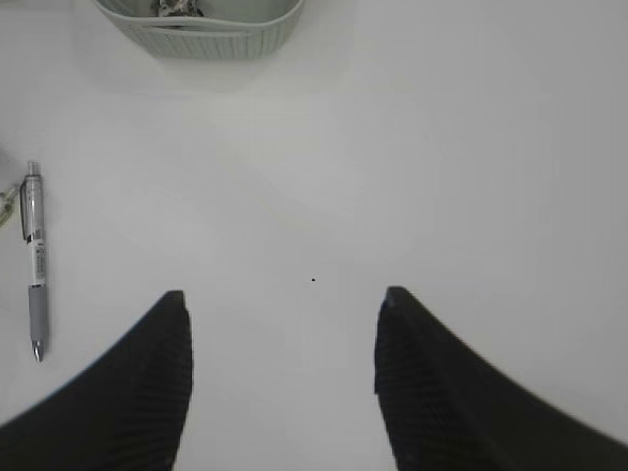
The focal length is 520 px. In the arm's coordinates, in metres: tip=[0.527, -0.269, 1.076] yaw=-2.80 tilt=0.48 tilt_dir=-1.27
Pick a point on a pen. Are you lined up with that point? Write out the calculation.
Pen: at (31, 189)
Spot straight below the gripper: (268, 247)
Gap right in the picture ≈ -0.181 m
Gap up in the picture ≈ 0.047 m
Picture right, in the arm's axes = (cos(yaw), sin(yaw)) = (cos(-2.80), sin(-2.80)) = (-0.942, -0.335)
Picture up, in the arm's axes = (-sin(yaw), cos(yaw)) = (0.335, -0.942)
Move = gap right · picture right + gap up · picture up = -0.181 · (-0.942, -0.335) + 0.047 · (0.335, -0.942) = (0.186, 0.016) m
New position = tip + move = (0.527, -0.269) + (0.186, 0.016) = (0.713, -0.253) m
Distance to move = √(0.186² + 0.016²) = 0.187 m
Lined up (within 0.02 m)? 0.187 ≥ 0.02, so no
